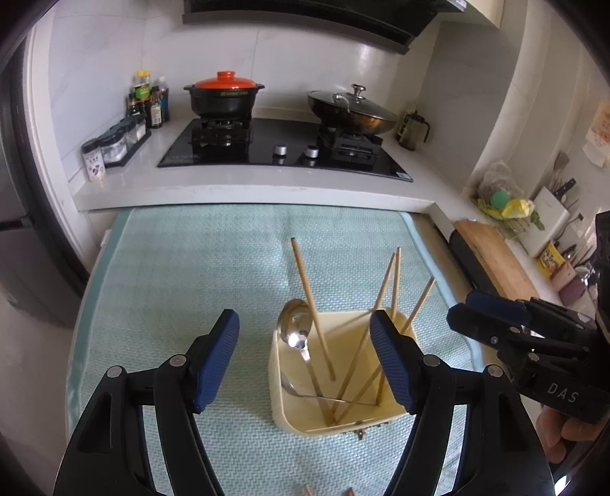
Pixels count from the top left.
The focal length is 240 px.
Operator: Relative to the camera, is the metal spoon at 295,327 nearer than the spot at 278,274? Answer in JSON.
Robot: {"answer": true}
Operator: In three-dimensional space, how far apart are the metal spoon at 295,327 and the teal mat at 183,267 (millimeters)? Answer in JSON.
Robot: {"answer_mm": 275}
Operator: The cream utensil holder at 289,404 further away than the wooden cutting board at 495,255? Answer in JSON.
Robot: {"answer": false}
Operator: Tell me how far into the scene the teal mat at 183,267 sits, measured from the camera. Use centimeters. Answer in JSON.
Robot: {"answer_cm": 39.0}
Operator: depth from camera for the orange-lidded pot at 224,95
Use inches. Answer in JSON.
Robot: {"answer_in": 20.2}
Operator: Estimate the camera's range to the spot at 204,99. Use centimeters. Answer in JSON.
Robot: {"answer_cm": 51.9}
